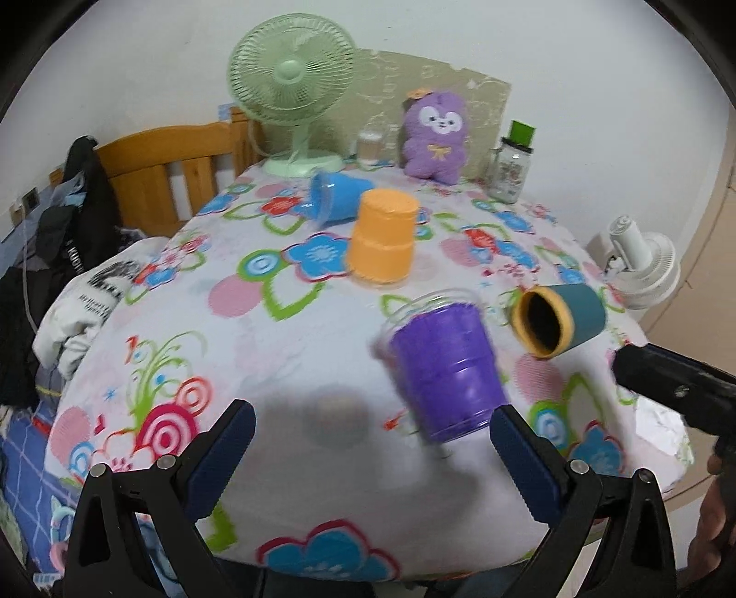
[request] Which one is more in the foreground, the green fan at pixel x=292, y=92 or the orange cup at pixel x=384, y=242? Format: JSON
[reply] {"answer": "orange cup"}
[request] Tell which is farther away: the spot at pixel x=504, y=259 or the spot at pixel x=288, y=280. Format: JSON
[reply] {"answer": "spot at pixel x=504, y=259"}
[request] Distance from the jar at pixel x=511, y=168 to the orange cup at pixel x=384, y=242 (millimetres)? Format: JSON
[reply] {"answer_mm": 430}
[request] Is it the spot at pixel x=239, y=237 or the wooden chair at pixel x=161, y=175 that's farther from the camera? Format: JSON
[reply] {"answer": "wooden chair at pixel x=161, y=175"}
[request] What's the depth to the purple cup at pixel x=444, y=368 (millimetres)? Format: JSON
[reply] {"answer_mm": 153}
[request] So how far away from us is the blue cup at pixel x=338, y=196 in this picture (millimetres)? Format: JSON
[reply] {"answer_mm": 306}
[request] How far does the jar at pixel x=511, y=168 lie from the point of view of this shot (millimetres)? Format: JSON
[reply] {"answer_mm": 464}
[request] How far off is the purple plush at pixel x=435, y=136 from whoever took this picture (millimetres)? Format: JSON
[reply] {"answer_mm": 471}
